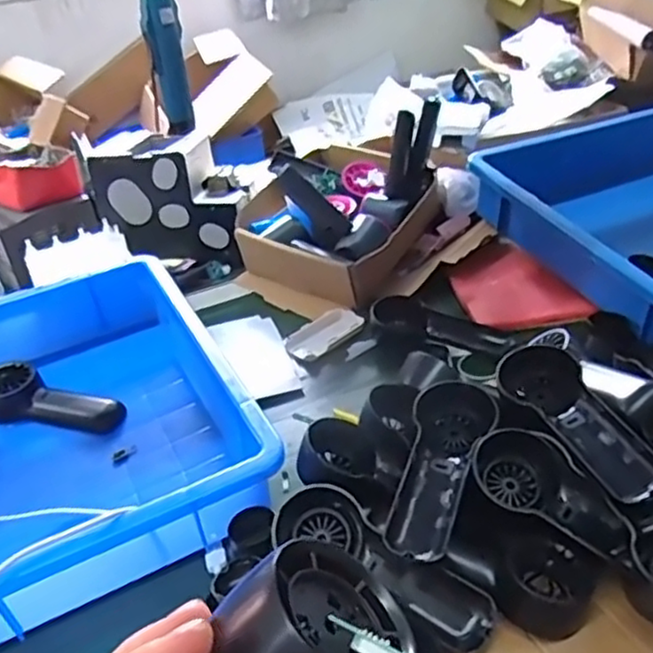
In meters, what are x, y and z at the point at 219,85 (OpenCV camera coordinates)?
(-0.409, -0.923, 2.646)

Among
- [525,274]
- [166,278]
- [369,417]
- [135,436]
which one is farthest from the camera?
[525,274]

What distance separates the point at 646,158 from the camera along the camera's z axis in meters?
1.120

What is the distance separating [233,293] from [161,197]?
154 mm

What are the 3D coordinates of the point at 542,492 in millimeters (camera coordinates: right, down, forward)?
(150, 115, 471)

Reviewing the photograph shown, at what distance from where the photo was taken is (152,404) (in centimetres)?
67.6

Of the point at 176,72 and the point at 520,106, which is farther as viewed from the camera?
the point at 520,106

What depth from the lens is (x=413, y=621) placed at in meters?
0.422

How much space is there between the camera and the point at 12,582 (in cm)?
44.5

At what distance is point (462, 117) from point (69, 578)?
876 millimetres

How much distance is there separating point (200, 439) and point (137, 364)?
0.153 meters

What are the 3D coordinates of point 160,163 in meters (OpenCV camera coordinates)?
(-0.205, -0.200, 0.849)

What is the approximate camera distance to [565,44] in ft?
3.799

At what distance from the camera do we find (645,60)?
1065 mm

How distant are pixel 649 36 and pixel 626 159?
19.1cm

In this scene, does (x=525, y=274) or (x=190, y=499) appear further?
(x=525, y=274)

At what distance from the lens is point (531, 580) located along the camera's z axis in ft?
1.405

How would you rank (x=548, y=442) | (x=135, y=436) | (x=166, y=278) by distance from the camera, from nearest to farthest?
(x=548, y=442), (x=135, y=436), (x=166, y=278)

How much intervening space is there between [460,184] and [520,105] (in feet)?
1.061

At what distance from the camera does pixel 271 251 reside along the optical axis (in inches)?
31.98

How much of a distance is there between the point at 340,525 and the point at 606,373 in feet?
0.775

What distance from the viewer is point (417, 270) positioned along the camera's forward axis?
2.779 ft

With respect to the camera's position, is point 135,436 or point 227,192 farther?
point 227,192
